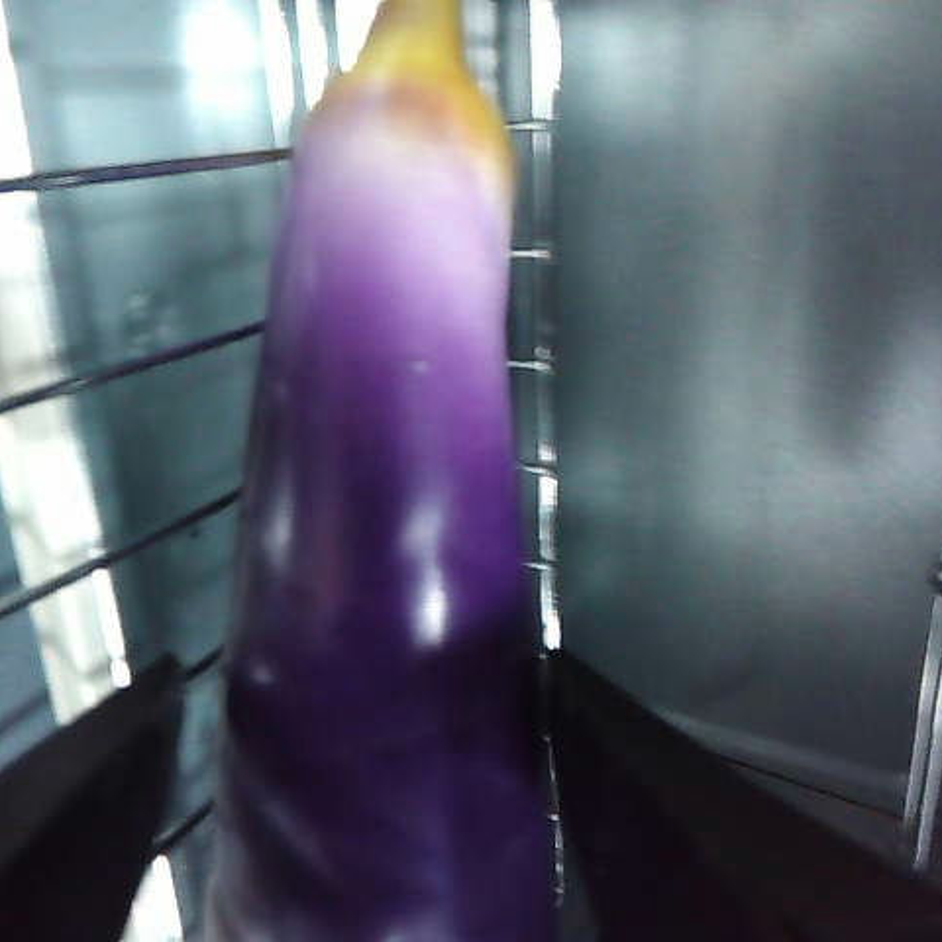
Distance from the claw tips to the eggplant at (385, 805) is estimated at 2.2 centimeters.
